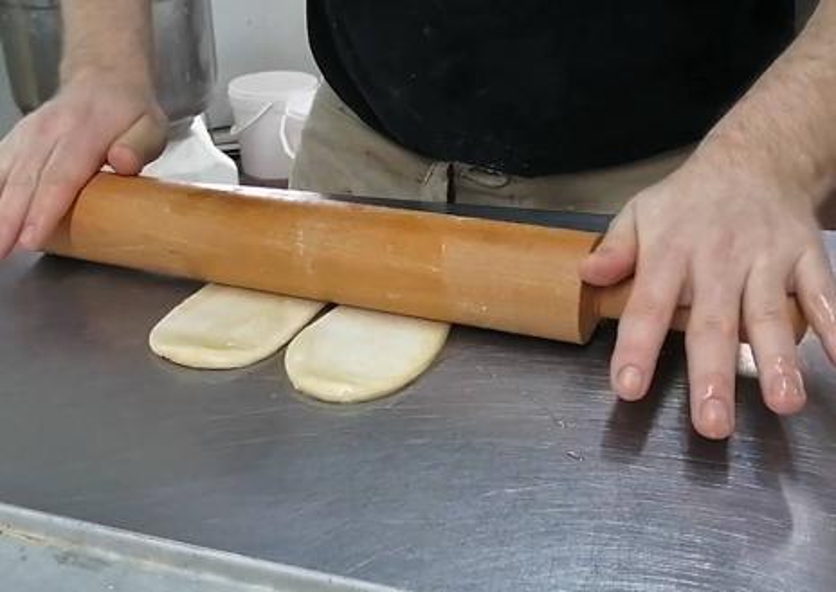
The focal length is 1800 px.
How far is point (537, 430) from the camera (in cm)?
97.9
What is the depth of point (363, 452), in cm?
96.5
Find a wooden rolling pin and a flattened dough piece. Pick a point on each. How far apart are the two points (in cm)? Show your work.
Wooden rolling pin: pixel (345, 254), depth ≈ 105.2 cm
Flattened dough piece: pixel (229, 326), depth ≈ 106.5 cm
Gap across the image ≈ 8.1 cm
Depth gap = 106.5 - 105.2 = 1.3 cm
Total distance = √(gap across the image² + depth gap²) = √(8.1² + 1.3²) = 8.2 cm
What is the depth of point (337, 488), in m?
0.94
